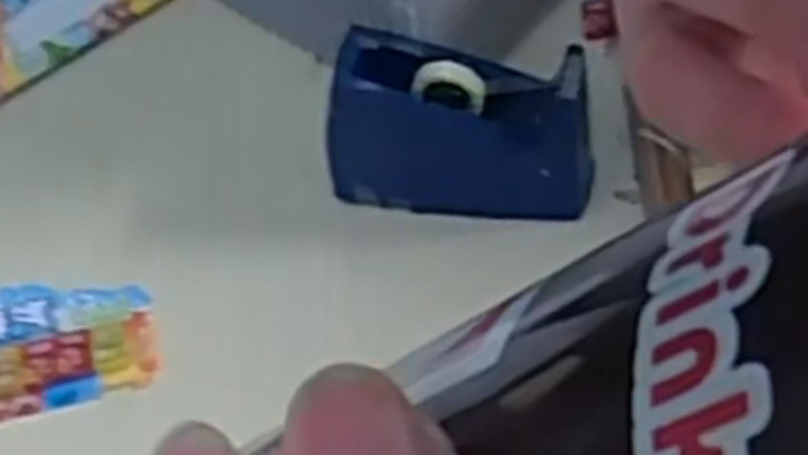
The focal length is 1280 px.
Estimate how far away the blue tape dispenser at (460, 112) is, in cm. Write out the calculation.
Opposite edges: (326, 123), (590, 125)
True size ≈ 13.8 cm
Apparent size = √((590 - 326)² + (125 - 123)²) = 264 px
Depth = focal length × true size / apparent size = 1280 × 13.8 / 264 = 66.9 cm
